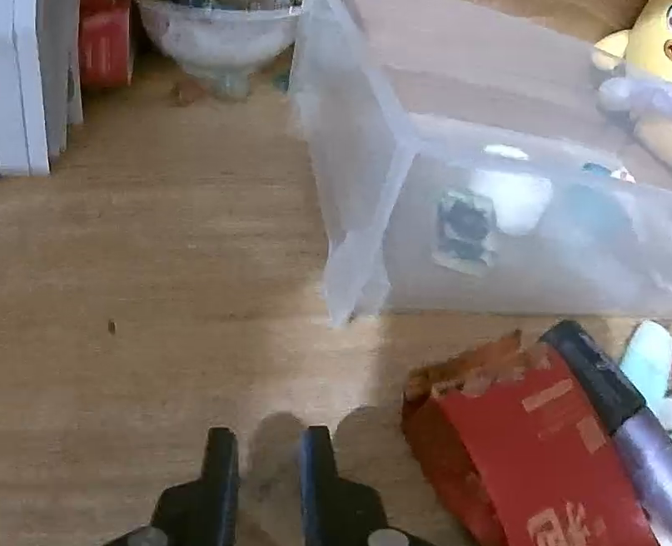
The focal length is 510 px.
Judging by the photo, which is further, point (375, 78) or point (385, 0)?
point (385, 0)

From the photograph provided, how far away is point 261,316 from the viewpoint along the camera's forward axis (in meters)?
0.174

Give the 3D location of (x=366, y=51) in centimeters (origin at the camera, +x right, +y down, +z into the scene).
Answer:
(1.2, -7.2, 15.6)

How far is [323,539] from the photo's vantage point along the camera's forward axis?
8.3cm

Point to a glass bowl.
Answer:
(221,27)

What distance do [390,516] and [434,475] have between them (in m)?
0.018

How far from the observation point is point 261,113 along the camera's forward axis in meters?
0.262

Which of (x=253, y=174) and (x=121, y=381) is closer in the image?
(x=121, y=381)

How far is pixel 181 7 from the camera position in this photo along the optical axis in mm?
222

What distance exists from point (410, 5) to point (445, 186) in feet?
0.525

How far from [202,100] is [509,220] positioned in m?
0.182

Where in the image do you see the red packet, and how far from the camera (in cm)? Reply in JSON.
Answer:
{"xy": [566, 493], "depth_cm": 12.1}

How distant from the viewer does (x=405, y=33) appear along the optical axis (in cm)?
25.5

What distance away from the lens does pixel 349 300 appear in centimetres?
16.9

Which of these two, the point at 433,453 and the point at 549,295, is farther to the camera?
the point at 549,295

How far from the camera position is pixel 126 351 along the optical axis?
15.2cm

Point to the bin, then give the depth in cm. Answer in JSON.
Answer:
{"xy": [525, 177], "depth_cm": 13.6}

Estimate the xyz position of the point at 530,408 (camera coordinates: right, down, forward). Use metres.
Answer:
(0.058, 0.038, 0.139)

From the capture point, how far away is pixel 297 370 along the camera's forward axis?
6.40 inches

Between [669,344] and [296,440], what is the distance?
0.175 meters
